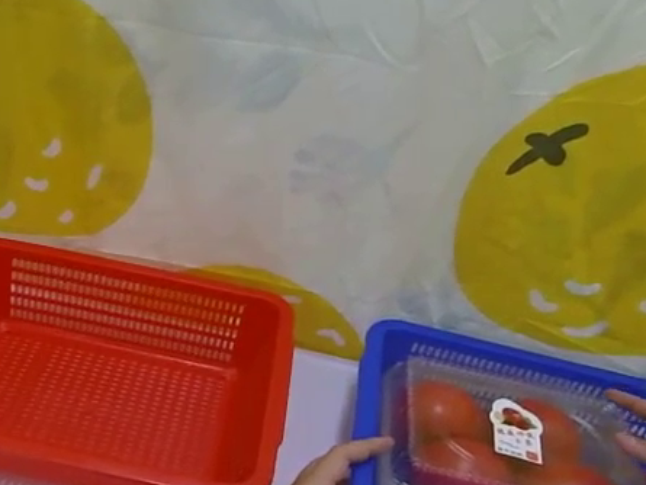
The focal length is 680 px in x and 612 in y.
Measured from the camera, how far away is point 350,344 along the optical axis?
2.539ft

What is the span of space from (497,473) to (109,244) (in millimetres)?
447

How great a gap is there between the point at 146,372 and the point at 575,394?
1.380ft

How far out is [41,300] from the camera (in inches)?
27.49

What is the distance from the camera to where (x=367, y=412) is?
0.594m

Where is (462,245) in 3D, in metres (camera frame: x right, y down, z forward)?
(0.126, 0.005, 0.672)

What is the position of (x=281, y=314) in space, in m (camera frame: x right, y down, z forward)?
(-0.041, 0.078, 0.670)

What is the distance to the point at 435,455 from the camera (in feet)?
1.984

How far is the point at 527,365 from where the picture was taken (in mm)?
714

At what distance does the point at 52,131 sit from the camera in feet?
2.108

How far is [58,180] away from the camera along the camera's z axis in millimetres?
675

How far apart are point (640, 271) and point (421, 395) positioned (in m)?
0.229

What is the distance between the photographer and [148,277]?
68.4cm

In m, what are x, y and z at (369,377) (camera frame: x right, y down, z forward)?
(0.041, 0.136, 0.626)

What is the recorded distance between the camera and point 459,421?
2.073 ft
